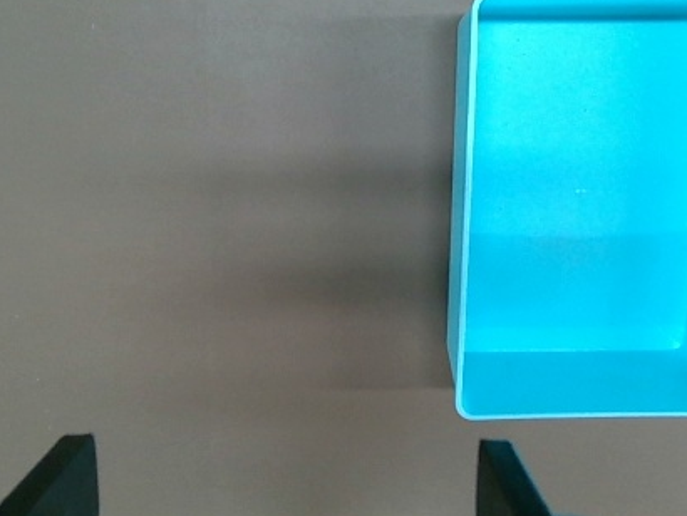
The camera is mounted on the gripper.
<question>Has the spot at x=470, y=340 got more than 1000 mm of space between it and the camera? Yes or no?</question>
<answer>No</answer>
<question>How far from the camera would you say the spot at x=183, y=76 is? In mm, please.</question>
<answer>530 mm</answer>
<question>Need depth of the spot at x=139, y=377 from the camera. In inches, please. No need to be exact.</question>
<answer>24 in</answer>
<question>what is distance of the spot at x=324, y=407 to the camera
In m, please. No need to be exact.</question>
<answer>0.62 m</answer>
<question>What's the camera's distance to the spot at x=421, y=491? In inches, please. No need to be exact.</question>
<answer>26 in</answer>
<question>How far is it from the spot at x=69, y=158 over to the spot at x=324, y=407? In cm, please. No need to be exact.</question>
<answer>32 cm</answer>
